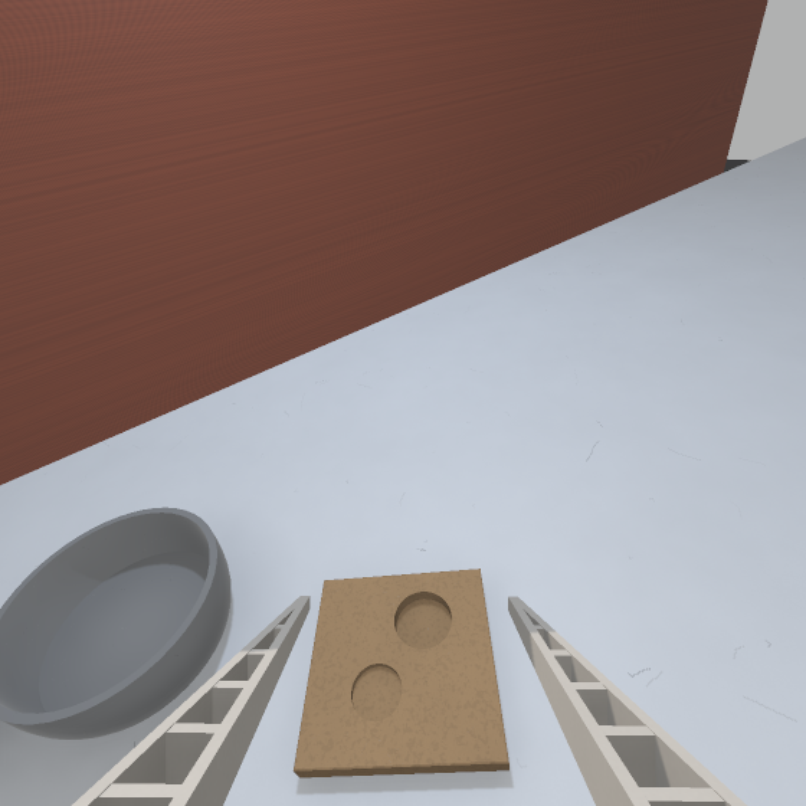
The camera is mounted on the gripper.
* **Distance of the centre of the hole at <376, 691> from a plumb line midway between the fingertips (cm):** 2 cm
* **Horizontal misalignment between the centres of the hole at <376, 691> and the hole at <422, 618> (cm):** 4 cm
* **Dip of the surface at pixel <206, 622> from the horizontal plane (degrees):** 87°
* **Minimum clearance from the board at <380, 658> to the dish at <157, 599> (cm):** 5 cm
